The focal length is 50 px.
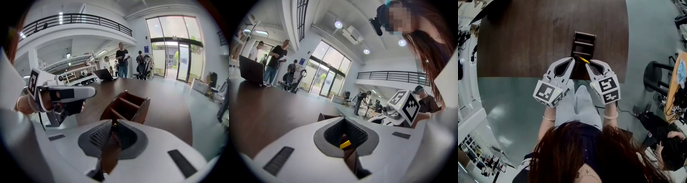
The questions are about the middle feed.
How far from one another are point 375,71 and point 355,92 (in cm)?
288.1

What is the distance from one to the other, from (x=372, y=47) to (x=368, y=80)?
3222mm

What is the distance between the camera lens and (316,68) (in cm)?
369.5

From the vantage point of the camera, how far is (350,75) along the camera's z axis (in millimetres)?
5179

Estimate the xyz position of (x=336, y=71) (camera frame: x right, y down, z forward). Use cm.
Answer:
(-62.5, -168.5, 452.4)

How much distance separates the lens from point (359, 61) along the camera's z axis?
16.934 ft

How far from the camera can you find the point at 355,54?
4.619 metres

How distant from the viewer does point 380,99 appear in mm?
6307

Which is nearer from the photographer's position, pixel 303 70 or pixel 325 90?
pixel 303 70

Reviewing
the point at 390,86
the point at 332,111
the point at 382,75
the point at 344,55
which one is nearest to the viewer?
the point at 332,111

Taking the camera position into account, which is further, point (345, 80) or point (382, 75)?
point (345, 80)

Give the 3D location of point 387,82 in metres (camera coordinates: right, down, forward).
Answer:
(3.030, -0.567, 3.101)

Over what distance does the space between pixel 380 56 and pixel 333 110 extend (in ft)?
19.401

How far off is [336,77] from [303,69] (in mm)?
3834

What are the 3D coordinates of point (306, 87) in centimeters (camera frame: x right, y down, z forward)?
(-278.8, -21.3, 357.6)

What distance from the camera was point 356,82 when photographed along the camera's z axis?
5.410 metres

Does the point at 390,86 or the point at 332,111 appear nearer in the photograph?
the point at 332,111

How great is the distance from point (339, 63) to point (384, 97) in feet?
22.360

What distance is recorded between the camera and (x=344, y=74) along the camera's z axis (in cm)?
492.0

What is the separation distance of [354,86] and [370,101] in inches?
127.35

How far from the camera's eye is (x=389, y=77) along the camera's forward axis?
312.9cm

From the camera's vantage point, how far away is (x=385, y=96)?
575.1 cm

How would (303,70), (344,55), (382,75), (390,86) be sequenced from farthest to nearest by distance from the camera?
(344,55) → (382,75) → (390,86) → (303,70)
